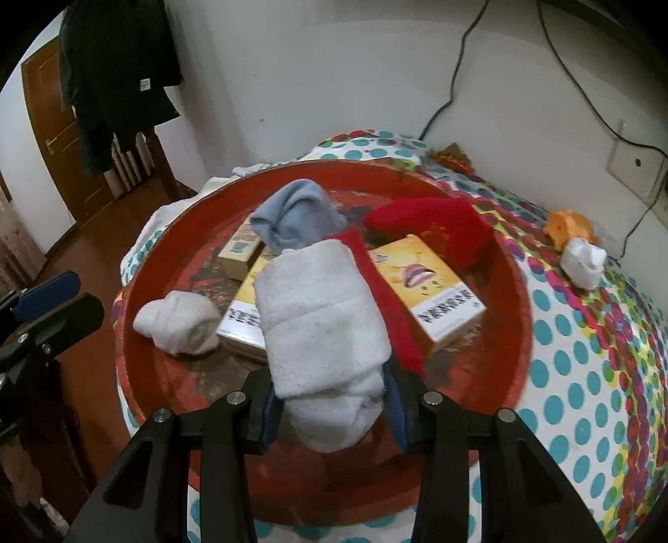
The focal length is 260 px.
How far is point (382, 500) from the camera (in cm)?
8.5
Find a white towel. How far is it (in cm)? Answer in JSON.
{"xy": [323, 327], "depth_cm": 8.6}
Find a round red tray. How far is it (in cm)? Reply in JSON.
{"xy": [365, 481], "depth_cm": 11.6}
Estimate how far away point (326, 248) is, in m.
0.098
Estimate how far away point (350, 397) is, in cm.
8.6
